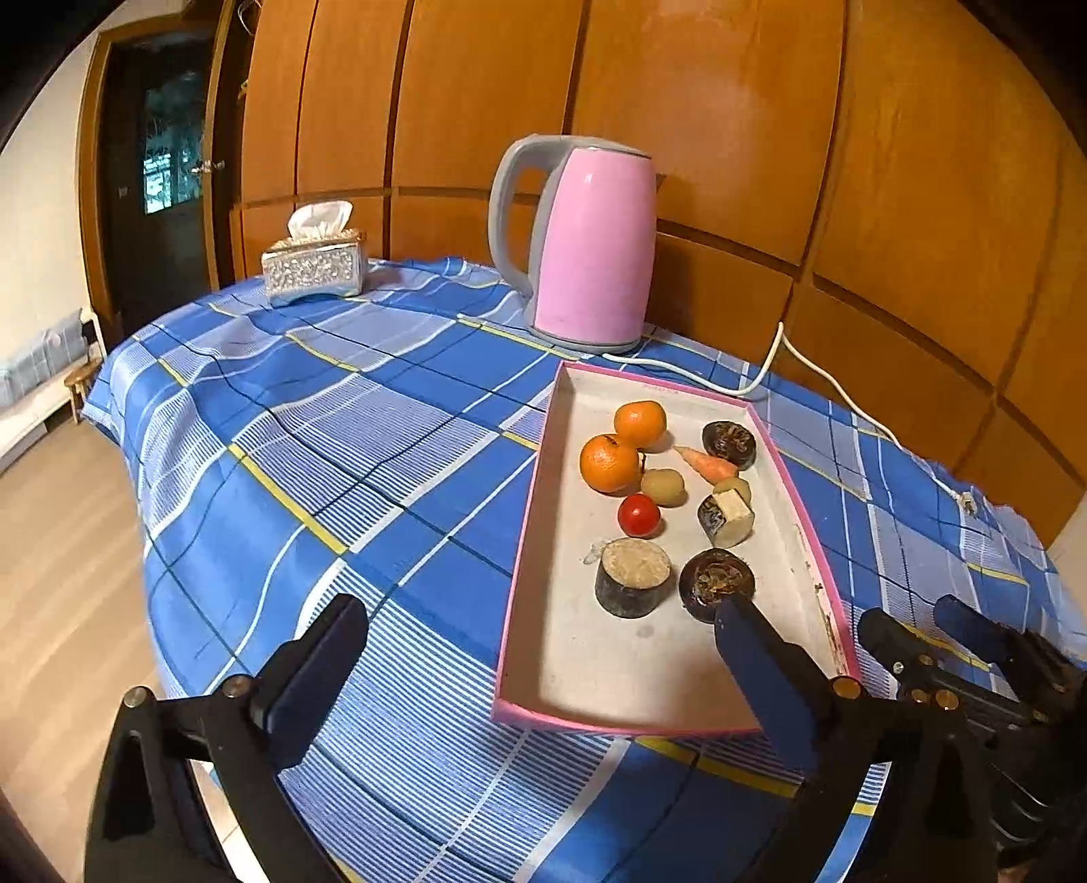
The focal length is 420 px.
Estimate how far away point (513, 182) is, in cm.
35.6
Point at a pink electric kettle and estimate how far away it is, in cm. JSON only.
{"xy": [594, 228], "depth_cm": 37.4}
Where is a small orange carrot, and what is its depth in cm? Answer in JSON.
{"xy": [715, 470], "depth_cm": 29.6}
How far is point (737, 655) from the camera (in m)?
0.09
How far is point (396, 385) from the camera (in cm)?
37.2
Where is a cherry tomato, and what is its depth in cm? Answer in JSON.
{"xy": [639, 516], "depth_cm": 24.1}
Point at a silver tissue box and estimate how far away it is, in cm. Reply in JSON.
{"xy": [330, 265], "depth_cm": 53.4}
